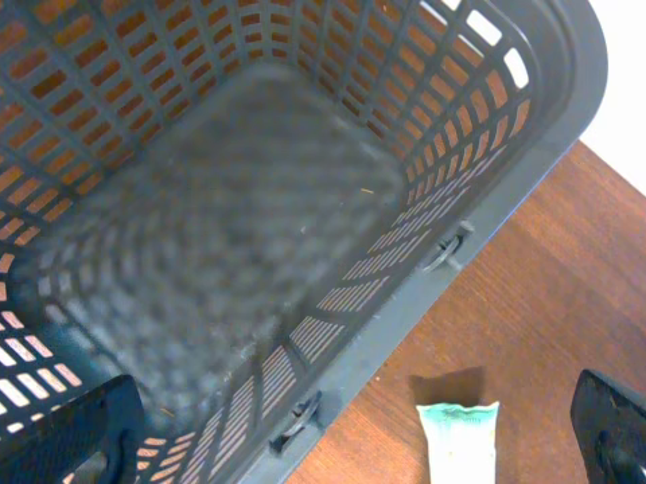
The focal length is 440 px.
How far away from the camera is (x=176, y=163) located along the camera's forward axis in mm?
464

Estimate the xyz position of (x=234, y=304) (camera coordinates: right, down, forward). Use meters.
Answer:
(-0.085, 0.061, 0.438)

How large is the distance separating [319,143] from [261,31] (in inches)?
4.94

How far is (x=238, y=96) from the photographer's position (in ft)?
1.592

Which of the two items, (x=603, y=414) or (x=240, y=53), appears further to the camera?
(x=240, y=53)

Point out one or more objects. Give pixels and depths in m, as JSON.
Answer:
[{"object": "packet", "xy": [458, 437], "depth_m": 0.445}, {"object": "grey basket", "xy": [265, 202], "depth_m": 0.462}]

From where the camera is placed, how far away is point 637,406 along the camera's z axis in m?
0.072

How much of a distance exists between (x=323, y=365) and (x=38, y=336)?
0.327 m

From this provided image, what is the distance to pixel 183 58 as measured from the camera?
0.409 m

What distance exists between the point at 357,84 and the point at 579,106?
261 mm

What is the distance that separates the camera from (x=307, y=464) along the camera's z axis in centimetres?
43.7

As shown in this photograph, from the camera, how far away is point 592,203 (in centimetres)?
51.5

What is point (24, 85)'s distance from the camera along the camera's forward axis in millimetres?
308

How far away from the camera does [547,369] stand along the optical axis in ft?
1.542

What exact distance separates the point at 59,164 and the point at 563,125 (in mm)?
383

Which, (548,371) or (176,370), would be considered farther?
(548,371)

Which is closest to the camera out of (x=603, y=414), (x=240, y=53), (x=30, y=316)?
(x=603, y=414)

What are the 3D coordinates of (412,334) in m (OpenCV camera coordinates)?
(0.098, 0.101, 0.470)
